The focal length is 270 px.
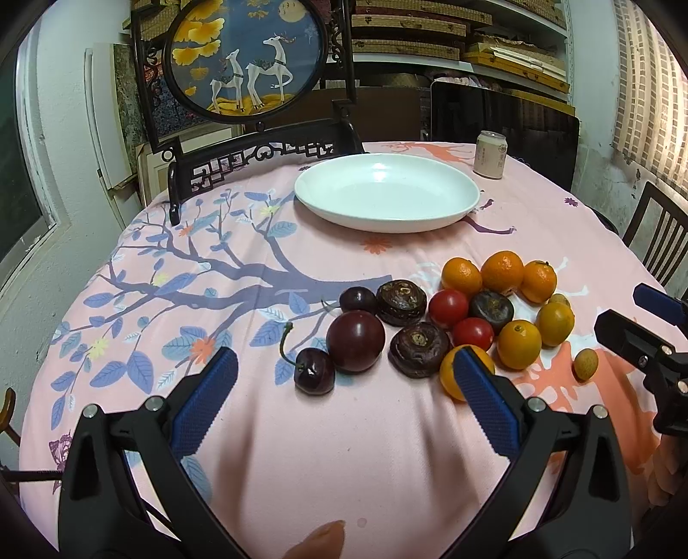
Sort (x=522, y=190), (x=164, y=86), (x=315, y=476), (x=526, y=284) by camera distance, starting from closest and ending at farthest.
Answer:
1. (x=315, y=476)
2. (x=526, y=284)
3. (x=164, y=86)
4. (x=522, y=190)

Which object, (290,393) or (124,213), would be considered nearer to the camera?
(290,393)

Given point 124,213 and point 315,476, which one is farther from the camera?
point 124,213

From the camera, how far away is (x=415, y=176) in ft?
1.35

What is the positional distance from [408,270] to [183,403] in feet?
0.72

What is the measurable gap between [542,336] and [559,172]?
1713 mm

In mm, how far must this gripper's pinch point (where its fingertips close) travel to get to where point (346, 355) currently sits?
32

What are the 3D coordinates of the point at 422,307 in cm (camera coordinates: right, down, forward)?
(6.1, 2.7, 19.7)

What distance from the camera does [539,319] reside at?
0.558ft

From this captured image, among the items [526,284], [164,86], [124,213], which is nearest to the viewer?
[526,284]

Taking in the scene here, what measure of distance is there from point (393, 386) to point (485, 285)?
119 mm

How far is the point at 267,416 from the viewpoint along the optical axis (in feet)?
0.49

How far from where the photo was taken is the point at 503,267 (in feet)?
0.65

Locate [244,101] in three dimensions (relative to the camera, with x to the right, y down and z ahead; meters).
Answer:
(-0.177, -0.304, 0.374)

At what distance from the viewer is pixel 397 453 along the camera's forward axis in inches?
5.04

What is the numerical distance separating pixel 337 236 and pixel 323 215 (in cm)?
2.9

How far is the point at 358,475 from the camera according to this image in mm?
119

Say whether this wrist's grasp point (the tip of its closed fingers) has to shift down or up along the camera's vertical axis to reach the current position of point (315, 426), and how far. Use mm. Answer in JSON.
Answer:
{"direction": "down", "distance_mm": 61}

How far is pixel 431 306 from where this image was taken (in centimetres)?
19.2

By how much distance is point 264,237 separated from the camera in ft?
0.97

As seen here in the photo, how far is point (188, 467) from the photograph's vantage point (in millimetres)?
114

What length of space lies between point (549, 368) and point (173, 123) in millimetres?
1654

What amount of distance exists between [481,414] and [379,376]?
98 millimetres

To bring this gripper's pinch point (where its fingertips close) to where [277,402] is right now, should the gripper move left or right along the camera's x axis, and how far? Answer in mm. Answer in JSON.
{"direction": "left", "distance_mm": 44}

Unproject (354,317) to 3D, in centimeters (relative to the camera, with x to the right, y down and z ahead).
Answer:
(0.7, 2.9, 16.9)

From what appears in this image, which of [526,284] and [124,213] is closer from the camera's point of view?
[526,284]

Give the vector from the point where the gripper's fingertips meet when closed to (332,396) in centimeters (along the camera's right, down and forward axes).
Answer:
(-0.8, 4.7, 3.0)
